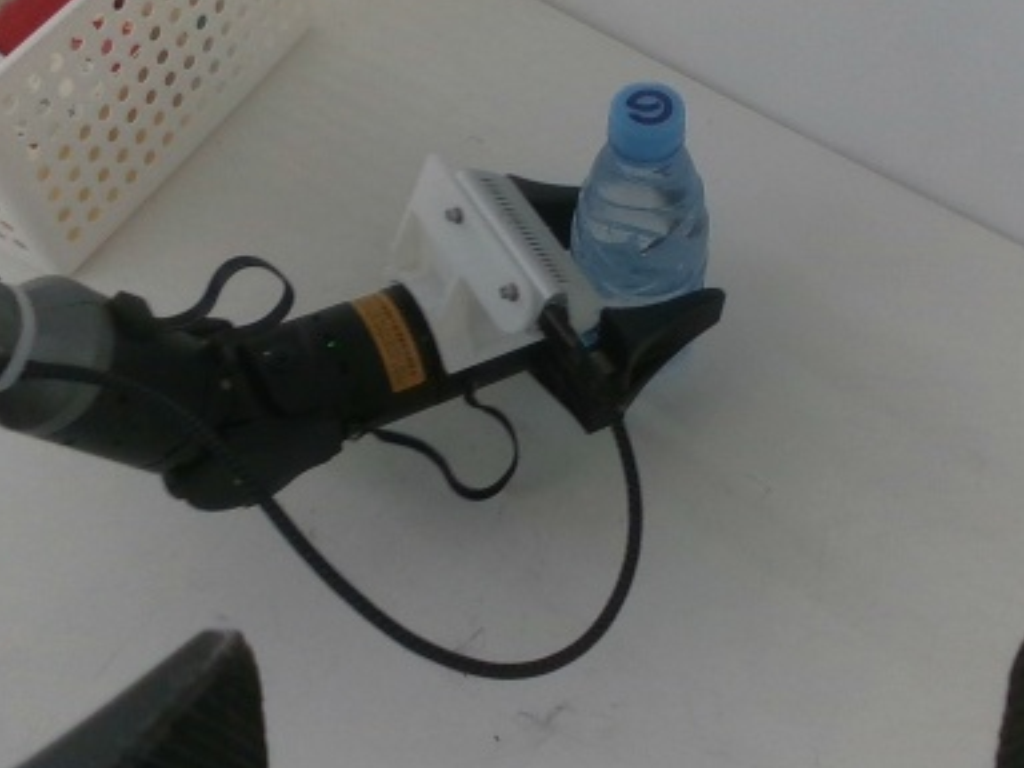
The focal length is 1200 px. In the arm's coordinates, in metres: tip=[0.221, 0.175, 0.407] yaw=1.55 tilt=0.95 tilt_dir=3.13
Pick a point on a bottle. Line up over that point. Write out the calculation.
Bottle: at (641, 212)
Spot straight below the gripper: below the image
Offset right in the image ≈ 0.022 m
Offset up in the image ≈ 0.323 m
Image right, in the arm's axes = (cos(yaw), sin(yaw)) = (cos(1.55), sin(1.55)) = (0.021, 1.000)
Image up, in the arm's axes = (-sin(yaw), cos(yaw)) = (-1.000, 0.021)
Move = offset right · image right + offset up · image up = 0.022 · (0.021, 1.000) + 0.323 · (-1.000, 0.021) = (-0.323, 0.029) m
Goal = tip + move = (0.221, 0.175) + (-0.323, 0.029) = (-0.102, 0.204) m
Distance to move = √((-0.323)² + 0.029²) = 0.324 m
Lined up to begin with (within 0.02 m)? 0.324 ≥ 0.02, so no
